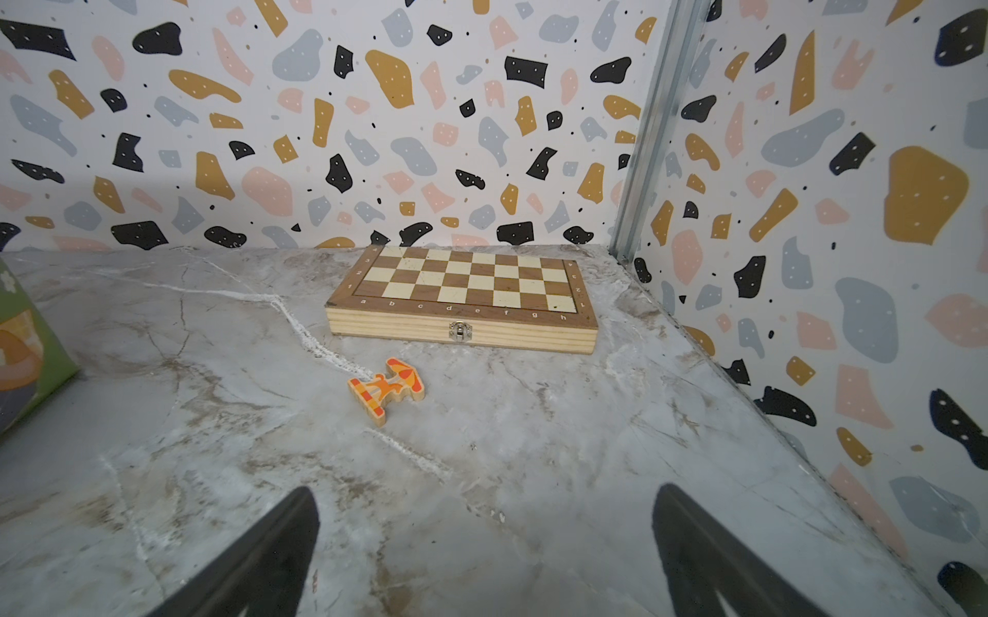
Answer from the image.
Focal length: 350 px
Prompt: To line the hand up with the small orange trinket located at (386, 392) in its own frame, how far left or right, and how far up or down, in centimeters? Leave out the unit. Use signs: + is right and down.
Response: (-7.1, 8.1)

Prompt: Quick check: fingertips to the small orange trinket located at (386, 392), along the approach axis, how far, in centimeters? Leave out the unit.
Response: 14.0

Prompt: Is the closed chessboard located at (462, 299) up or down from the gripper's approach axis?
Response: down

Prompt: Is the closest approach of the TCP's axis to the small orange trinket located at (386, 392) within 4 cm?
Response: no

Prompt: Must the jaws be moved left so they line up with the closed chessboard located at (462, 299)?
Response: yes

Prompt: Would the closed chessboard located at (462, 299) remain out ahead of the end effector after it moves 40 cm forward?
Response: no

